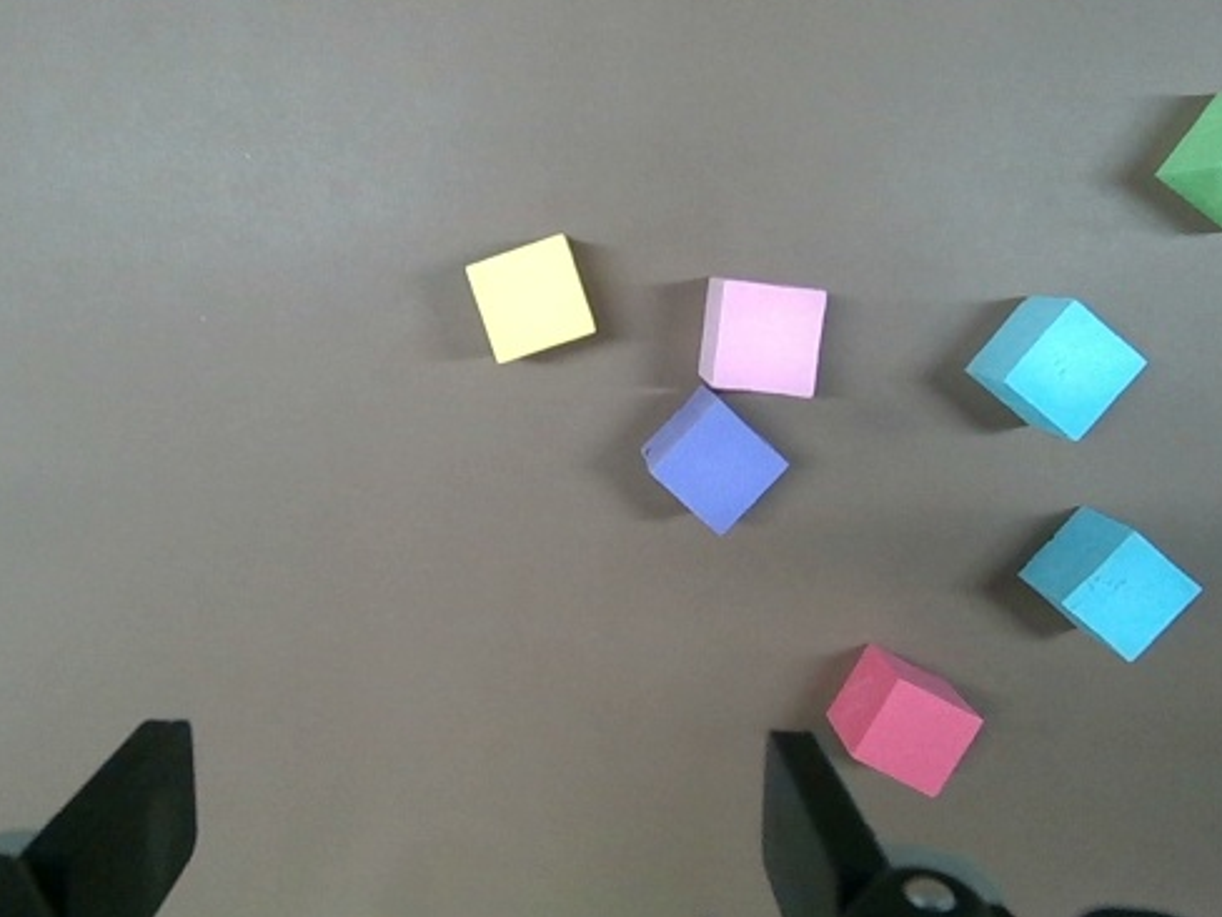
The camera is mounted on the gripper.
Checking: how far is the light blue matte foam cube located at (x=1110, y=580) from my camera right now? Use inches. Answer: 22.8
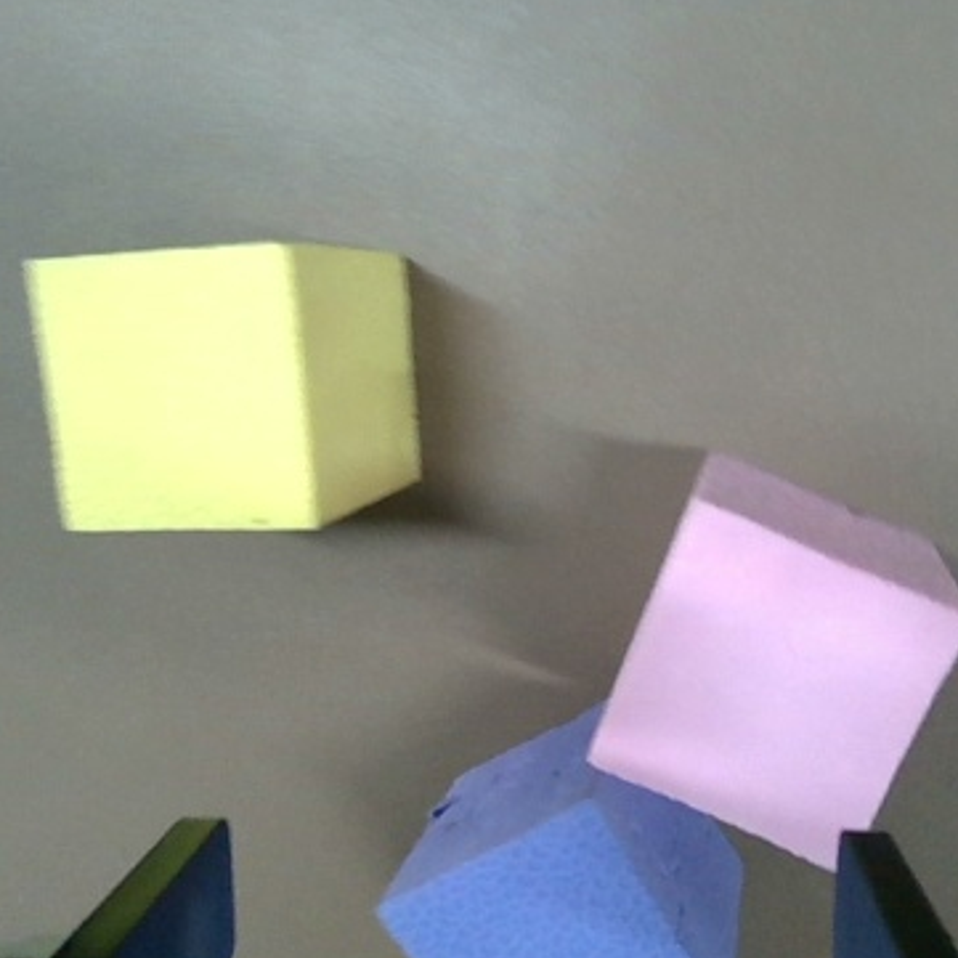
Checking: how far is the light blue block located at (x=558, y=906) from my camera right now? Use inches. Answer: 8.9
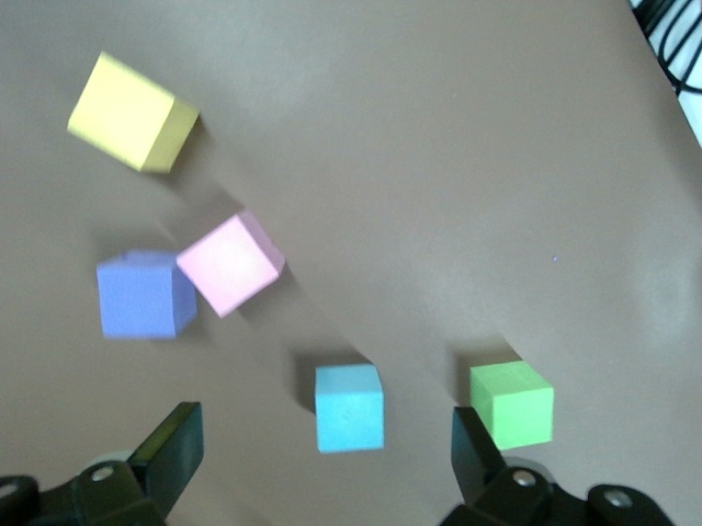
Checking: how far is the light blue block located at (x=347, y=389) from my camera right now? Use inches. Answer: 15.6
